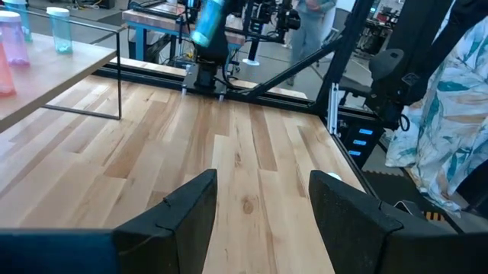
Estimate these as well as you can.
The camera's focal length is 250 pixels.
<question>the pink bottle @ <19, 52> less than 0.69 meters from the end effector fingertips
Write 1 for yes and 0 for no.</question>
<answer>1</answer>
